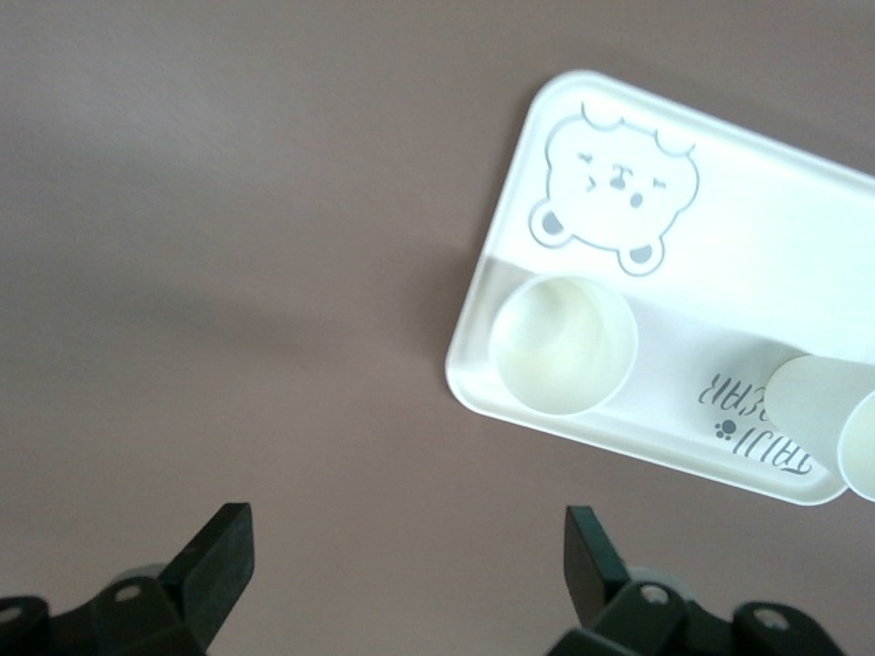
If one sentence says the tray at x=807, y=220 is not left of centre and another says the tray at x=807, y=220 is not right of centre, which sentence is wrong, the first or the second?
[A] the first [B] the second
[B] the second
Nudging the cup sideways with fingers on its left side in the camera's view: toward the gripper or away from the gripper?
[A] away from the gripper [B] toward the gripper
[A] away from the gripper
